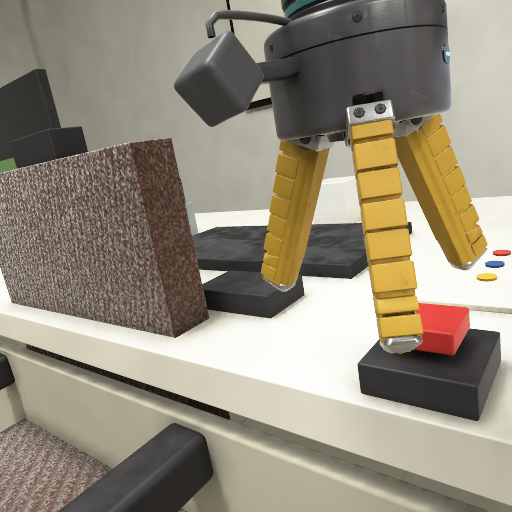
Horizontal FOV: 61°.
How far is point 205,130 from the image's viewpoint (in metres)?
3.149

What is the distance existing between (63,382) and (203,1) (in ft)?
9.364

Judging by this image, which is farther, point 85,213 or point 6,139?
point 6,139

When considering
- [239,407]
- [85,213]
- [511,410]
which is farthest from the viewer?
[85,213]

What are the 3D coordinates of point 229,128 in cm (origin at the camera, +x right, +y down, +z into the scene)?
(-18.5, -89.1, 301.0)

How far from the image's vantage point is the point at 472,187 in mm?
2186

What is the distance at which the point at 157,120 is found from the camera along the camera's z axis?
11.223ft

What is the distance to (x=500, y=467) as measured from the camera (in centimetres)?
27.8

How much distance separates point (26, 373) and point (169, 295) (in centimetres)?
43.1

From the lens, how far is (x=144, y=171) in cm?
47.5

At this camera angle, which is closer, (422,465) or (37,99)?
(422,465)

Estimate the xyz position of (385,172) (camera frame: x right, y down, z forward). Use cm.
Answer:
(5.4, -3.5, 18.0)

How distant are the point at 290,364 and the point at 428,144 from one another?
24.6cm

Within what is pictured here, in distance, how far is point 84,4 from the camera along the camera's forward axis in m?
3.536

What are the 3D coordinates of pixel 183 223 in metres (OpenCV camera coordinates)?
(-0.088, -0.039, 0.521)

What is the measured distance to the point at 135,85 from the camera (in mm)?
3454

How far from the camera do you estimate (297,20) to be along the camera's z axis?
18.6 cm

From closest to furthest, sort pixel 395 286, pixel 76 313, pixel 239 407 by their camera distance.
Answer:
1. pixel 395 286
2. pixel 239 407
3. pixel 76 313

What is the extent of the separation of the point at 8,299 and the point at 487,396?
0.829m

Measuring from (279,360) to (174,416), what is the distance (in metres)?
0.169

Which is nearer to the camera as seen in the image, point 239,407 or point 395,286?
point 395,286

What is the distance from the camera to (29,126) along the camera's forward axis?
1.304 metres

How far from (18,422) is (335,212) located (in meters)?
0.769
